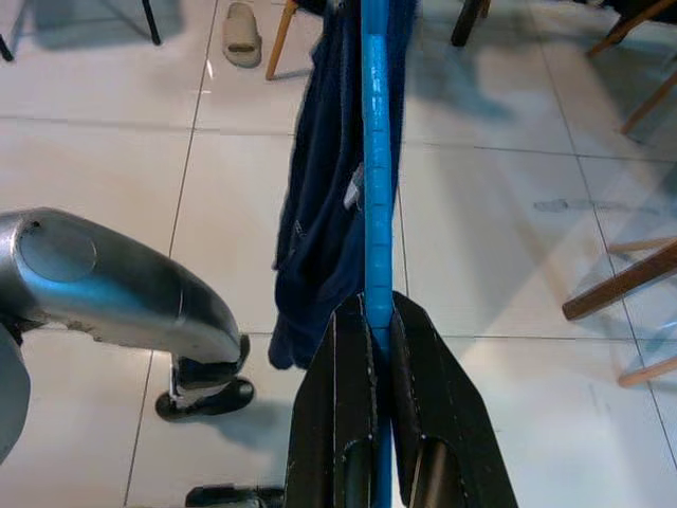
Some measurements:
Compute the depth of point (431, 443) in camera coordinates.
Close to 6.4 cm.
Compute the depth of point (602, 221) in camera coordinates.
Close to 112.7 cm.
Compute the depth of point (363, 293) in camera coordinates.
Close to 9.3 cm.
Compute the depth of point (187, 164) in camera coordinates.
Close to 113.7 cm.
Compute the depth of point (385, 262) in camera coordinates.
Close to 9.2 cm.
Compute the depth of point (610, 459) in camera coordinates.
Close to 84.2 cm.
